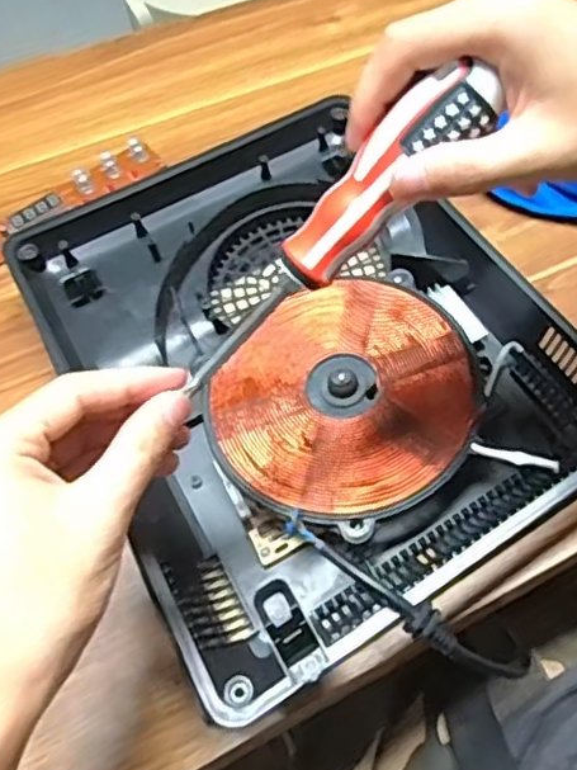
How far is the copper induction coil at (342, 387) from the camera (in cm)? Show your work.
Opposite edges: (205, 401), (481, 401)
True size ≈ 15.9 cm
Apparent size = 481 − 205 = 276 px
Focal length ≈ 750 px
Distance from the camera = focal length × true size ÷ apparent size = 750 × 15.9 ÷ 276 = 43.2 cm
